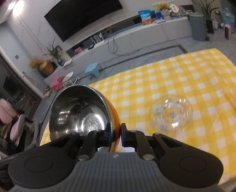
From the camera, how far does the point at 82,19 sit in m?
1.356

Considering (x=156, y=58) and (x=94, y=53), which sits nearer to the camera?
(x=156, y=58)

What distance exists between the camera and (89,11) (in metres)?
1.261

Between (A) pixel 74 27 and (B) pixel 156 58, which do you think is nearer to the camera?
(B) pixel 156 58

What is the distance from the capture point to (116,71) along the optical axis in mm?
1438

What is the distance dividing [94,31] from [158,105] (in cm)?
179.7

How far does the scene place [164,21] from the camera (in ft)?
4.005

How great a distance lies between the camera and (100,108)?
0.162 meters

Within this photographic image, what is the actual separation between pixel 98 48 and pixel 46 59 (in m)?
1.396

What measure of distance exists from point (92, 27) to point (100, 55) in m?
0.527

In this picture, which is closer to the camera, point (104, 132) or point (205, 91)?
point (104, 132)

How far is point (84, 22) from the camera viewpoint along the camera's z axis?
1.406 m

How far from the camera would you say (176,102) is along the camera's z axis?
1.120 ft

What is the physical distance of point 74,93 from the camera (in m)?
0.157

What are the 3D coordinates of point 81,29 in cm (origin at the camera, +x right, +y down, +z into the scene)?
(-60.2, -116.5, 149.5)

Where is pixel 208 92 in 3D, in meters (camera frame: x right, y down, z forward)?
(0.326, -0.024, 0.297)

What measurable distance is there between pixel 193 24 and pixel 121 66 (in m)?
1.248
